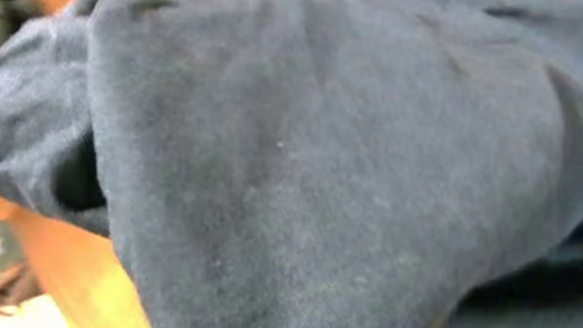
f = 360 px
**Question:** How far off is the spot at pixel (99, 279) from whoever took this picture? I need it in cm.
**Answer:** 56.9 centimeters or so.

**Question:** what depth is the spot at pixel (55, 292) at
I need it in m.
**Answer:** Roughly 0.603 meters from the viewpoint.

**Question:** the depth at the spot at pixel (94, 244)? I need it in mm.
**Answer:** The camera is 592 millimeters from the spot at pixel (94, 244).

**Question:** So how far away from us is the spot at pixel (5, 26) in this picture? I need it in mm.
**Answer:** I'd estimate 208 millimeters.

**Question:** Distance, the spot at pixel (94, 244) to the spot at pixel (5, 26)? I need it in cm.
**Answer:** Roughly 46.9 centimeters.

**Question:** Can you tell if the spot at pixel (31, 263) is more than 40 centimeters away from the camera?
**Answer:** Yep

